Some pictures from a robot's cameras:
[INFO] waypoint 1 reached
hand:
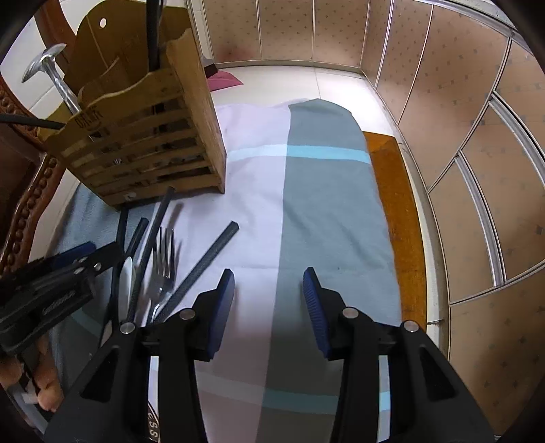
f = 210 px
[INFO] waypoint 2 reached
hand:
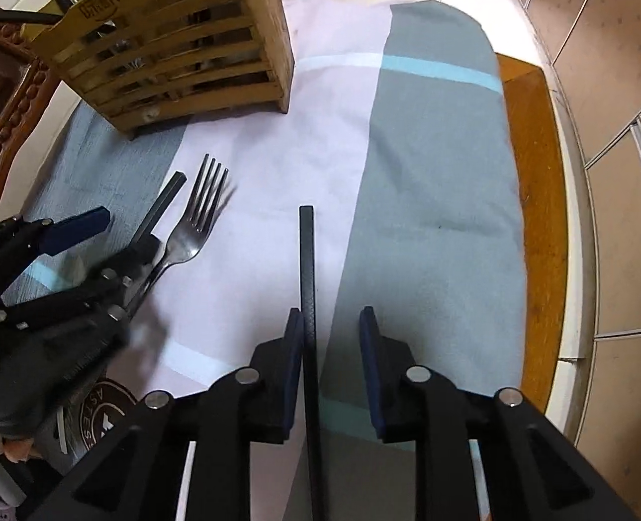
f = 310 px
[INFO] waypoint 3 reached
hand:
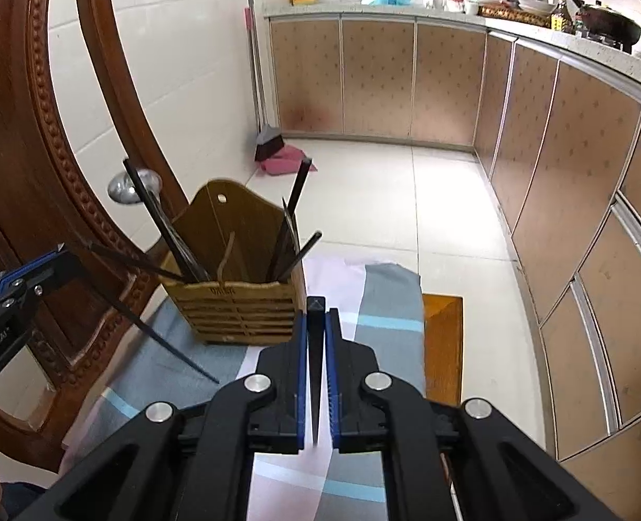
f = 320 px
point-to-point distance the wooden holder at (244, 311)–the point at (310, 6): 156.9 centimeters
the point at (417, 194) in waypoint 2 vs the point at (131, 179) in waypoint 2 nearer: The point at (417, 194) in waypoint 2
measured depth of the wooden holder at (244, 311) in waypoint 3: 32.8 centimeters
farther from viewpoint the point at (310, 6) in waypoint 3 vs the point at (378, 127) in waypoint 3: The point at (378, 127) in waypoint 3
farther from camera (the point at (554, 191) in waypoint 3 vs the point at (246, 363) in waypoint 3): The point at (554, 191) in waypoint 3
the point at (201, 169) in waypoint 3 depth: 107.1 centimeters
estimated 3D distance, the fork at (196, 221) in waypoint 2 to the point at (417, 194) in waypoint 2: 11.9 centimeters
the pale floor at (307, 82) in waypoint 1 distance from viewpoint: 109.6 centimeters
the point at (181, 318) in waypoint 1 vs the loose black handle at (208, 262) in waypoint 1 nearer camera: The point at (181, 318) in waypoint 1
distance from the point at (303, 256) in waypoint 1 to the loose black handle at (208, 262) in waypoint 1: 7.1 centimeters
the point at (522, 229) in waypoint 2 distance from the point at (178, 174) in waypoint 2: 20.0 centimeters
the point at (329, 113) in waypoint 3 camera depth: 165.2 centimeters
